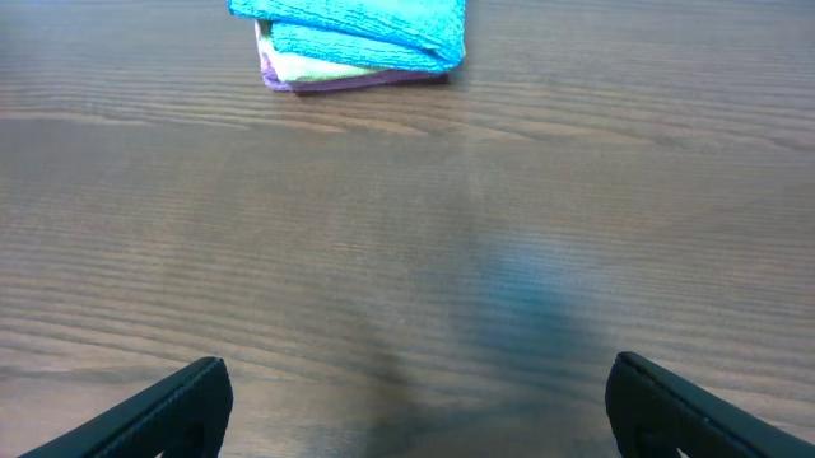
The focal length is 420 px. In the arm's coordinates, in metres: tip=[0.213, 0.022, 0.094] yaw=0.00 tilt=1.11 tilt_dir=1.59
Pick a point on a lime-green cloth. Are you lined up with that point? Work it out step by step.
Lime-green cloth: pixel (298, 69)
Where the gripper would land, going straight down: (413, 453)
Gap right in the image ≈ -0.083 m
Gap up in the image ≈ 0.238 m
Image right, in the arm's axes = (cos(yaw), sin(yaw)) = (cos(0.00), sin(0.00)) = (1.000, 0.000)
Image up, in the arm's axes = (-sin(yaw), cos(yaw)) = (0.000, 1.000)
Move = gap right · image right + gap up · image up = -0.083 · (1.000, 0.000) + 0.238 · (0.000, 1.000) = (-0.083, 0.238) m
Goal = tip + move = (0.213, 0.022) + (-0.083, 0.238) = (0.130, 0.260) m
Length of the move = √((-0.083)² + 0.238²) = 0.252 m
Lined up (within 0.02 m)? 0.252 ≥ 0.02, so no
